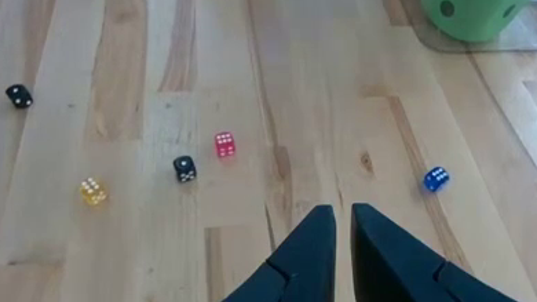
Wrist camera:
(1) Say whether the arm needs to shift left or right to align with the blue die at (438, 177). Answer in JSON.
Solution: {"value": "right"}
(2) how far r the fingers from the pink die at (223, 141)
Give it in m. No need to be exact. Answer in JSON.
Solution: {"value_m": 0.25}
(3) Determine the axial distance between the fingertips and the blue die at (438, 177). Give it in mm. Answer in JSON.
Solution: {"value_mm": 217}
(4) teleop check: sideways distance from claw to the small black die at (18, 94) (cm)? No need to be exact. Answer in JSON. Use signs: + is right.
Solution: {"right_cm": -23}
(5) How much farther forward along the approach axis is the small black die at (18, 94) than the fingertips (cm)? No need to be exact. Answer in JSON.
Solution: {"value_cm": 24}
